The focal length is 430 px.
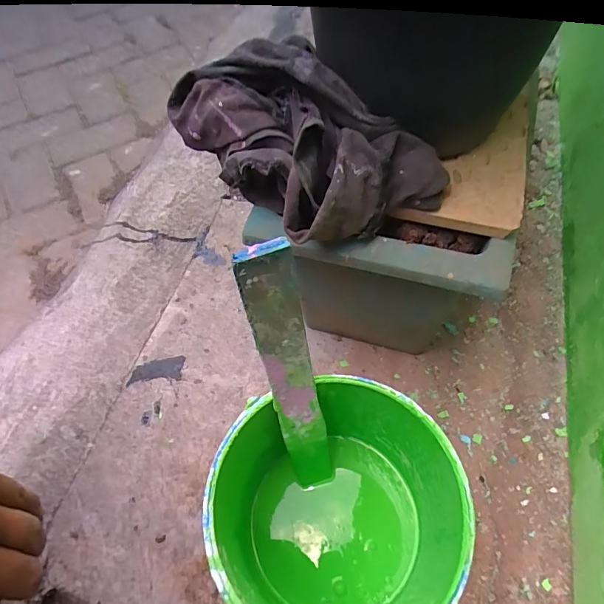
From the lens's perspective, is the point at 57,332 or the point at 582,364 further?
the point at 57,332

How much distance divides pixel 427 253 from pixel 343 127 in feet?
0.404

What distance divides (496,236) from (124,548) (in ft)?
1.596

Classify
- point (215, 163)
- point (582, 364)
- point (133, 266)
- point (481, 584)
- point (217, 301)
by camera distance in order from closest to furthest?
point (481, 584) < point (582, 364) < point (217, 301) < point (133, 266) < point (215, 163)

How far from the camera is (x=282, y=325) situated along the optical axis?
26.6 centimetres

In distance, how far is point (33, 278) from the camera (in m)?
0.824

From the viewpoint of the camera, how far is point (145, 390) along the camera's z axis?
1.845 feet

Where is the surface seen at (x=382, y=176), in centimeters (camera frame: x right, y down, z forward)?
(6.3, -9.8, 33.8)

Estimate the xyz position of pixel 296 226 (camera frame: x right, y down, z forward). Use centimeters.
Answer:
(-0.4, -5.8, 33.2)

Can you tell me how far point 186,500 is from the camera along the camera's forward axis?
0.486m

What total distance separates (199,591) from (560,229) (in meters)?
0.677

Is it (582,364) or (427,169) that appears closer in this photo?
(427,169)

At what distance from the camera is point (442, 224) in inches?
14.37

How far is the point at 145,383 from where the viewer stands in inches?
22.38

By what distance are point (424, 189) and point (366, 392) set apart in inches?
6.73

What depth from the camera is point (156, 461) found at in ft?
1.677

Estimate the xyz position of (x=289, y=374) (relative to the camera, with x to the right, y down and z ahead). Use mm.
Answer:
(-9, 51, 306)

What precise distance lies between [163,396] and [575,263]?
578 mm

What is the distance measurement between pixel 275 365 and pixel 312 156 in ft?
0.519

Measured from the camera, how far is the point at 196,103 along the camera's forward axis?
1.200 ft

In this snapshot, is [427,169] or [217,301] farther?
[217,301]

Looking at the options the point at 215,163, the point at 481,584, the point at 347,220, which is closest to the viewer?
the point at 347,220

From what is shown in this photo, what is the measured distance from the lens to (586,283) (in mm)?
535
